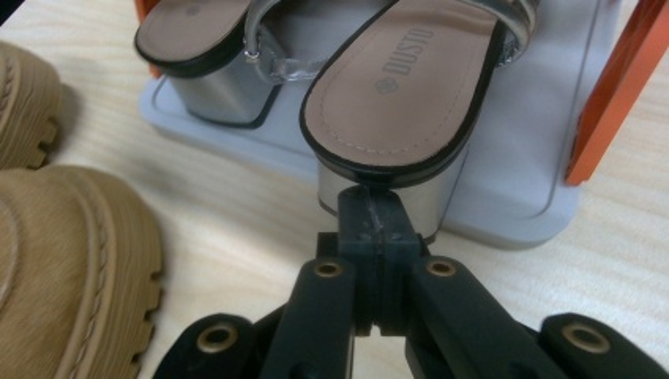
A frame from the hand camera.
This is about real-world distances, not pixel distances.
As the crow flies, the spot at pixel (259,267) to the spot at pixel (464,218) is 0.10 meters.
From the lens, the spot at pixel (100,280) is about 0.14 meters away.
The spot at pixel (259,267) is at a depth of 0.17 meters.
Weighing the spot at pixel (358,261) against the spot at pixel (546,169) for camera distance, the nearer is the spot at pixel (358,261).
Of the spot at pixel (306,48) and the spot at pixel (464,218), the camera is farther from the spot at pixel (306,48).
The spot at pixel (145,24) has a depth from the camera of 0.16 meters.
